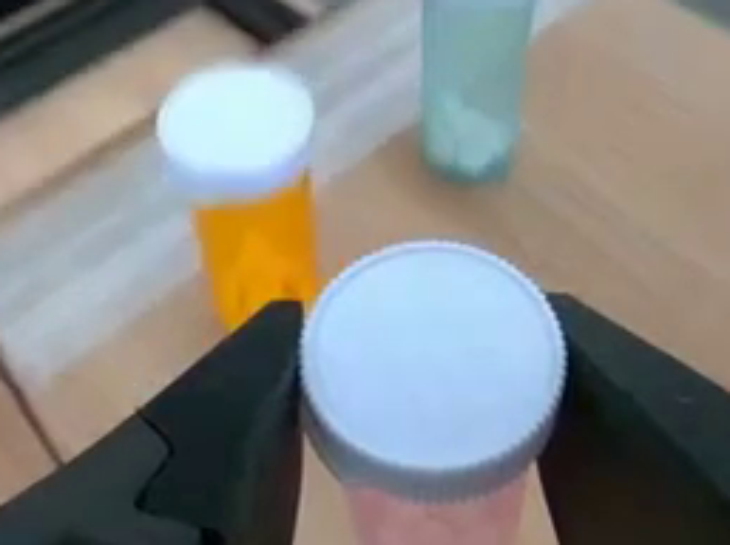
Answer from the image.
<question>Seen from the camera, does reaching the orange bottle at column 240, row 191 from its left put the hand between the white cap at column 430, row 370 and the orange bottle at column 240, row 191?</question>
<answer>No.</answer>
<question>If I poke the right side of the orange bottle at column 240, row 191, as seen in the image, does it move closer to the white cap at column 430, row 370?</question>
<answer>No.</answer>
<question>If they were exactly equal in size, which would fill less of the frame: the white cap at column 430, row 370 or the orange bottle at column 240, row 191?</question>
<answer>The orange bottle.</answer>
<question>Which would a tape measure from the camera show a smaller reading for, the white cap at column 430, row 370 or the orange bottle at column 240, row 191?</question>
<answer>The white cap.</answer>
